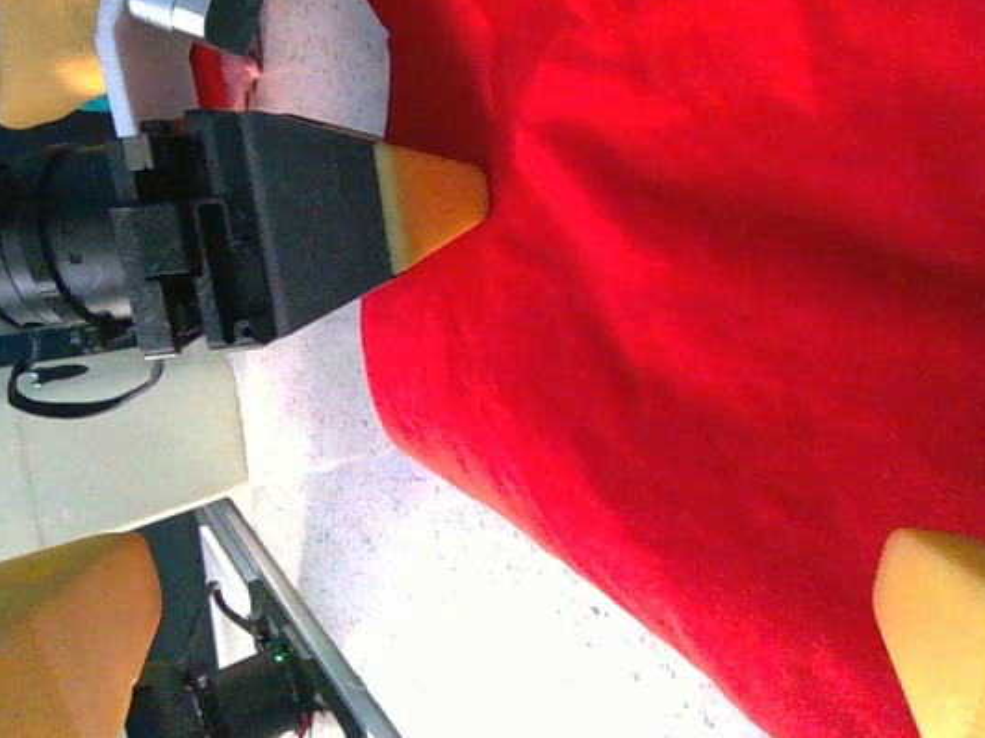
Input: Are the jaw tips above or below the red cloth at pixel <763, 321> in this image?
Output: The jaw tips appear below the red cloth at pixel <763, 321> in the image.
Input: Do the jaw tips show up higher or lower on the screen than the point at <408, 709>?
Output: In the image, the jaw tips appear higher than the point at <408, 709>.
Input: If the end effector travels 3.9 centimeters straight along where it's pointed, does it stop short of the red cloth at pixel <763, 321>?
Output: yes
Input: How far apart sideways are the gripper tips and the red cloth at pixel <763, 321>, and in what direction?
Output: 5.4 centimeters to the right, more or less.
